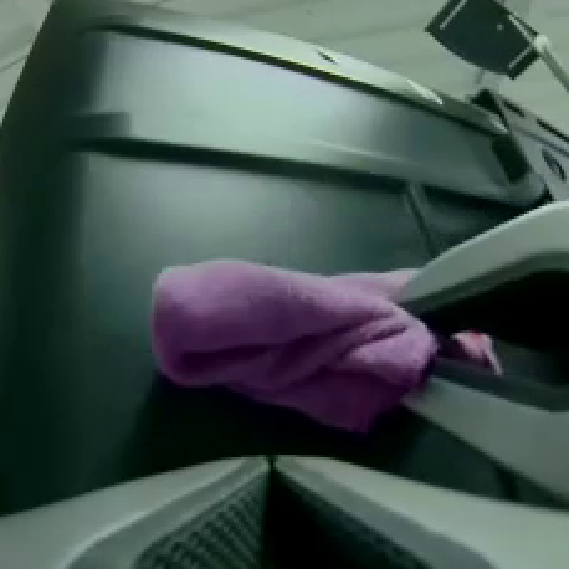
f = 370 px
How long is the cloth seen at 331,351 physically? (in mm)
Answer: That's around 101mm.
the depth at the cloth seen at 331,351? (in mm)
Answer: 128mm, roughly.
